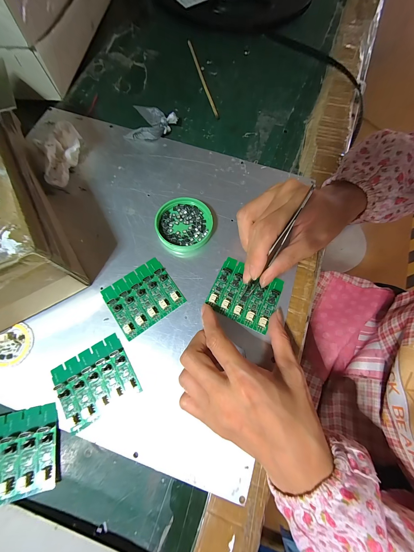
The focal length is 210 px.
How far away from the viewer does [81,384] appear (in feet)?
0.651

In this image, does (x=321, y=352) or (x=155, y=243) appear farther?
(x=321, y=352)

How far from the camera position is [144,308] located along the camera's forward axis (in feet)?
0.724

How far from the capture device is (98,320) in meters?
0.218

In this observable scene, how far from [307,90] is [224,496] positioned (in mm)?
518

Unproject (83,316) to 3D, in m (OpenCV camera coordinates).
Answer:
(-0.129, 0.042, 0.220)

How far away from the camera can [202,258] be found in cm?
24.1

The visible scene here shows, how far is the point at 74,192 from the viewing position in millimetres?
265

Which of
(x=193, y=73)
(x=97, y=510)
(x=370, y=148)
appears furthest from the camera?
(x=193, y=73)

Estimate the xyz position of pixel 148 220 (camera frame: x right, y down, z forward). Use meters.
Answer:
(-0.070, -0.066, 0.254)

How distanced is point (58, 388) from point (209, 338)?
14.8 centimetres

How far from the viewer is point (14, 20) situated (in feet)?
0.777

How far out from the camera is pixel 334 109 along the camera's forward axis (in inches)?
12.48

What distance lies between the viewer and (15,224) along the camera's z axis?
157 mm

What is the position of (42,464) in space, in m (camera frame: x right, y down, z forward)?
(-0.137, 0.157, 0.176)

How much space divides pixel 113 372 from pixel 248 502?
0.157 m

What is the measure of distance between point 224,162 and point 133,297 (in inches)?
8.25

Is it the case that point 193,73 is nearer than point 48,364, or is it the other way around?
point 48,364

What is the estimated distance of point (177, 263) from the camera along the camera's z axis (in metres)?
0.238

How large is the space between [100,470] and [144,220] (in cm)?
24.4

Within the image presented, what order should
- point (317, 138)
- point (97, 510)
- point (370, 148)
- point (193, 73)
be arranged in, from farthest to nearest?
1. point (193, 73)
2. point (317, 138)
3. point (370, 148)
4. point (97, 510)

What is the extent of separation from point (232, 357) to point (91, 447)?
0.502 ft

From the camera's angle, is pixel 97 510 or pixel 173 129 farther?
pixel 173 129
